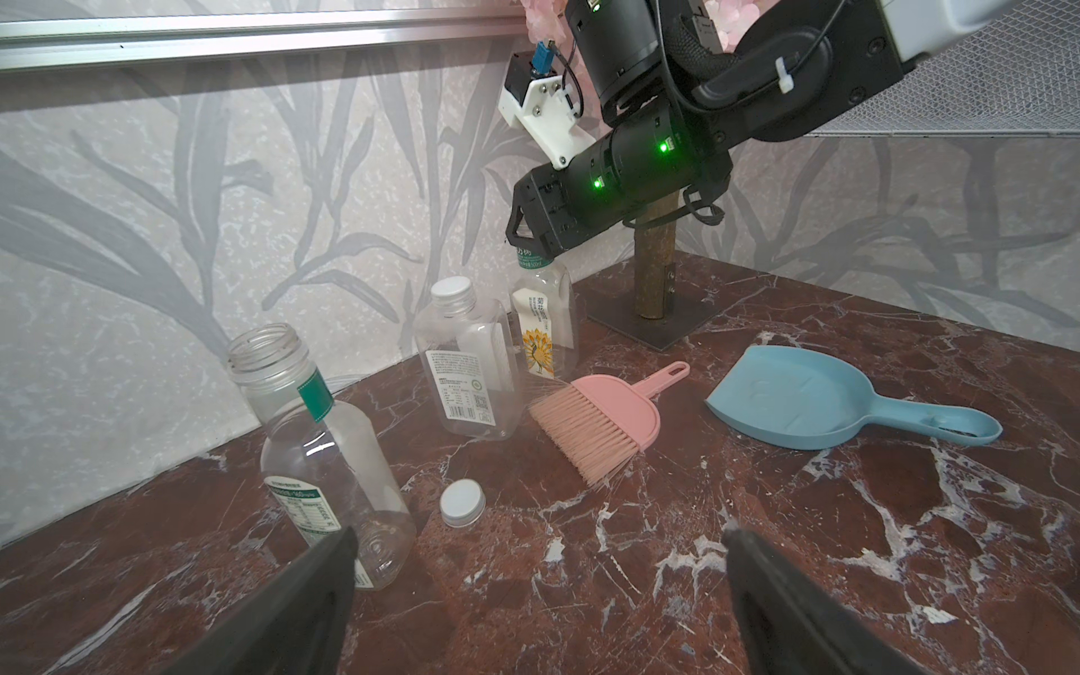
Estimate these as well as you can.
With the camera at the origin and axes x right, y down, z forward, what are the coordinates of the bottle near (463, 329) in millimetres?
(-70, -6, 353)
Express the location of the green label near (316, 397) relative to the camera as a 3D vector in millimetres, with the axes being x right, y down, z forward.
(-141, 36, 241)
